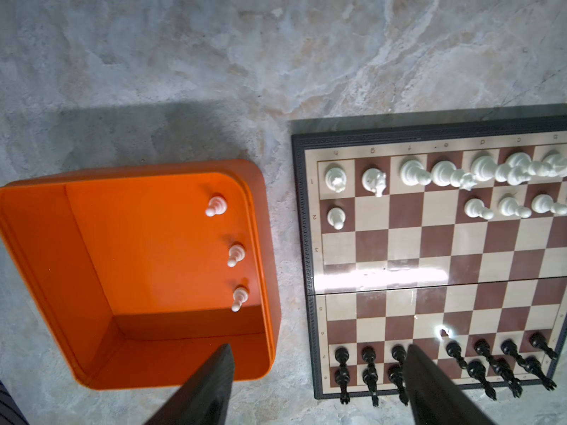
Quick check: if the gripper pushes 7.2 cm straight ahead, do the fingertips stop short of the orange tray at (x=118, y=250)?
yes

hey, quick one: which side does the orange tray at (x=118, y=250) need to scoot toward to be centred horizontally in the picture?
right

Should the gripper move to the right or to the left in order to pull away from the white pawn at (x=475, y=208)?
left

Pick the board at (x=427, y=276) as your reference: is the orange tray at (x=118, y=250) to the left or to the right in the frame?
left

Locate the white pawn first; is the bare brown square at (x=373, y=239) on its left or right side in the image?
left

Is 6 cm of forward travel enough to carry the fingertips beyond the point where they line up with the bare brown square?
no

